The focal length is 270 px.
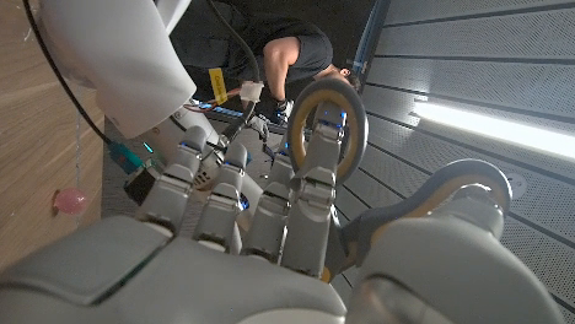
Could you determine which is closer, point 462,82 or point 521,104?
point 521,104

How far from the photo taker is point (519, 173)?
3.812ft

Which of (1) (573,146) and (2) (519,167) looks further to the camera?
(2) (519,167)

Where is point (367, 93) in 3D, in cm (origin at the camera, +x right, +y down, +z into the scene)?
(65.5, -49.8, 224.0)

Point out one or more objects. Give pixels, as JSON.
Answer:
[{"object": "scissors", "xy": [358, 138]}, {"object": "person", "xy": [293, 60]}]

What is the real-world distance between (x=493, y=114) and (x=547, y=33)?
34.1 cm

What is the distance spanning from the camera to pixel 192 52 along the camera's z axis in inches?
52.77

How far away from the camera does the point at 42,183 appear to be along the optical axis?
40.6cm

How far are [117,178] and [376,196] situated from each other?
5.744 feet

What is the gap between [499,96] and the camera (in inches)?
51.17

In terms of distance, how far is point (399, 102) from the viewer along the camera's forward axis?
6.243 feet

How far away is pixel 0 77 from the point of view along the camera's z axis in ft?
0.97

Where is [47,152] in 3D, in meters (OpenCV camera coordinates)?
(-0.352, -0.010, 0.419)

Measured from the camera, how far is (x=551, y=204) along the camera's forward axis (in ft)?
3.42

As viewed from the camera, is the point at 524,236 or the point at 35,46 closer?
the point at 35,46

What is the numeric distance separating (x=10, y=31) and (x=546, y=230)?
5.149 ft

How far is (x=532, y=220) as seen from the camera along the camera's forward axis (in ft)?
3.57

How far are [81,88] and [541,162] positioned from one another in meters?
1.55
